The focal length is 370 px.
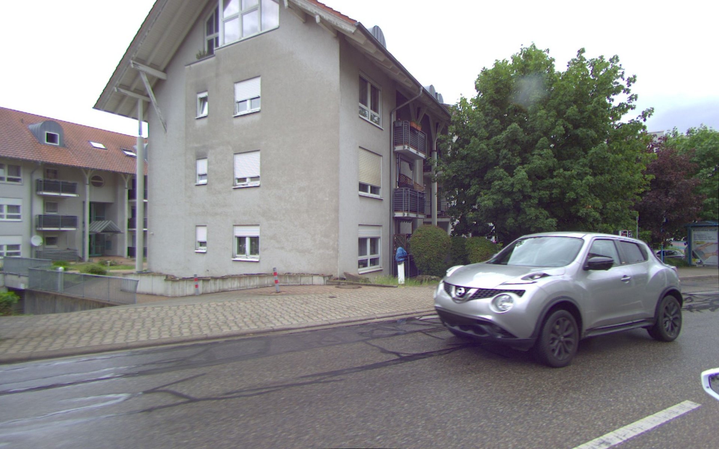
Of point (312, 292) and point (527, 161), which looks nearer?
point (312, 292)

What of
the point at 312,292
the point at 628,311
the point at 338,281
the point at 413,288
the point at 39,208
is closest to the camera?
the point at 628,311

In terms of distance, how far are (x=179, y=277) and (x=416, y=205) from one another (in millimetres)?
10561

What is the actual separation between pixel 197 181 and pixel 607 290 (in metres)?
15.2

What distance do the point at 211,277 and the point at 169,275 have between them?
4360 mm

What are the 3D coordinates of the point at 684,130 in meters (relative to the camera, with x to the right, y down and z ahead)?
(19.24, -5.56, 22.03)

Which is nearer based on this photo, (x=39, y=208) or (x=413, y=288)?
(x=413, y=288)

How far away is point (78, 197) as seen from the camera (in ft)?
109

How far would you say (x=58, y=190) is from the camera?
99.8 feet

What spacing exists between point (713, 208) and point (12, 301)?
30098 millimetres

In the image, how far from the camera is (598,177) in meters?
12.6

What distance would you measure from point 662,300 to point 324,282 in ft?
28.0

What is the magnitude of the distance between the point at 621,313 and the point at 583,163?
9392 mm

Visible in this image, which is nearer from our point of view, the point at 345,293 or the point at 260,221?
the point at 345,293

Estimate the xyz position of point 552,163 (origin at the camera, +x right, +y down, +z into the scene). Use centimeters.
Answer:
(700, -226, 1356)

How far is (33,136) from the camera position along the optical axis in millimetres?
30900

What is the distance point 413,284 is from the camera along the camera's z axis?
10.7 metres

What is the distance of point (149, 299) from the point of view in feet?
48.3

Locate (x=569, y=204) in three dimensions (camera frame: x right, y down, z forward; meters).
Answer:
(7.18, -0.75, 12.75)

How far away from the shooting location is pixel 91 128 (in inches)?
1481

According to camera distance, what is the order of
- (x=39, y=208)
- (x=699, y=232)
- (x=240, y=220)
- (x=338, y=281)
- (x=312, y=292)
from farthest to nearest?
(x=39, y=208)
(x=699, y=232)
(x=240, y=220)
(x=338, y=281)
(x=312, y=292)

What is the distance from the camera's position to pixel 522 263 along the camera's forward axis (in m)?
5.14

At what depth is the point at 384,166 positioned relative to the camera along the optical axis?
50.9ft
